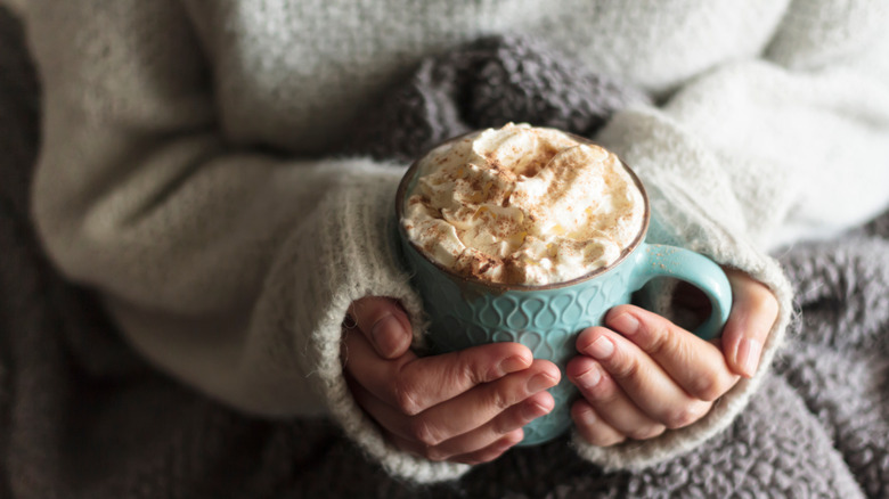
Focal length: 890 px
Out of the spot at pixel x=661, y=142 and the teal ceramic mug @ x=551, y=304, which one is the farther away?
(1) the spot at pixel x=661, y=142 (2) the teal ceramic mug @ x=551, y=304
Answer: (1)
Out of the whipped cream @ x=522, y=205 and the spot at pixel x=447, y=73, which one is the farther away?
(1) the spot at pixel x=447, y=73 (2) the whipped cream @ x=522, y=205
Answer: (1)
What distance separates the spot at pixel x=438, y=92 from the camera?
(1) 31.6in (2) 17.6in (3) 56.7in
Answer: (2)
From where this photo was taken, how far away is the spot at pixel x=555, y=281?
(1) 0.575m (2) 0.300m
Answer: (2)
